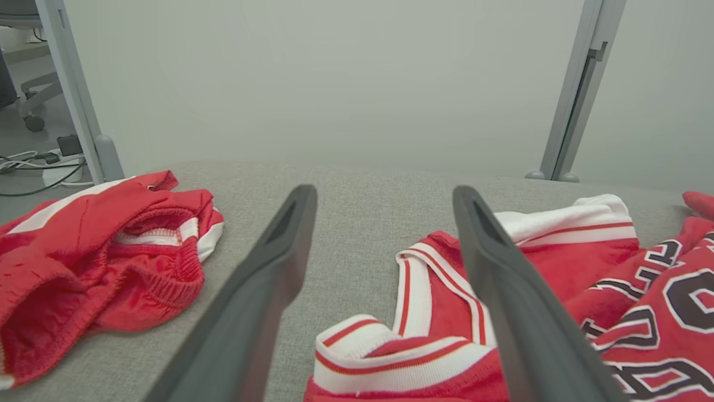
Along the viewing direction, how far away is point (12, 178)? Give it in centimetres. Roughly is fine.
126 centimetres.
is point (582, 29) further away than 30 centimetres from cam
Yes.
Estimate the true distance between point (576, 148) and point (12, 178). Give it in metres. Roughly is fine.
1.70 metres.
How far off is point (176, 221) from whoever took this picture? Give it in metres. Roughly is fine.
0.32 metres.
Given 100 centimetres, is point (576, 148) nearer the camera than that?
Yes.
